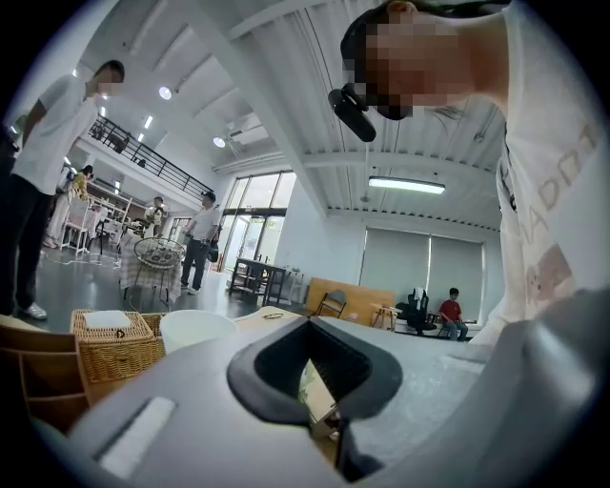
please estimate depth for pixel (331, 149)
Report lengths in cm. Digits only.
190
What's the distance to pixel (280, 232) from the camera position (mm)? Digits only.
4400
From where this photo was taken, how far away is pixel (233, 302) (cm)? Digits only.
219
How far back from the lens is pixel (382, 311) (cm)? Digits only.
234
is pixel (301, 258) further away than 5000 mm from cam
no
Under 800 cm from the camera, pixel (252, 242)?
yes
